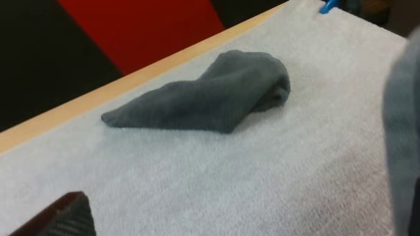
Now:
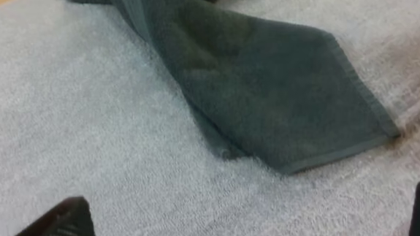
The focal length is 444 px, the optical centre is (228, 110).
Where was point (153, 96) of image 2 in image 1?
[184, 214]
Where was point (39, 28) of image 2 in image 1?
[81, 152]
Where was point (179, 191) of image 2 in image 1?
out of view
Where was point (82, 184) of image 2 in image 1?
out of view
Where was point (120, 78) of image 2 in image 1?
[153, 197]
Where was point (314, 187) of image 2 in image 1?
out of view
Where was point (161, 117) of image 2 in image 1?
[191, 235]
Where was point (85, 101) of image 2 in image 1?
[121, 221]
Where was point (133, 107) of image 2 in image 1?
[165, 226]
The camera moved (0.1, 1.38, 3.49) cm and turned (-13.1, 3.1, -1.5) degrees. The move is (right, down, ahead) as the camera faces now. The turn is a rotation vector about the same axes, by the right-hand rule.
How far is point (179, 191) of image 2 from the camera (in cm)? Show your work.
Same point in image 1: out of view, so can't triangulate
Depth ≈ 40.6 cm
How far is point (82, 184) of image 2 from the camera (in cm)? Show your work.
Same point in image 1: out of view, so can't triangulate
Depth ≈ 40.6 cm
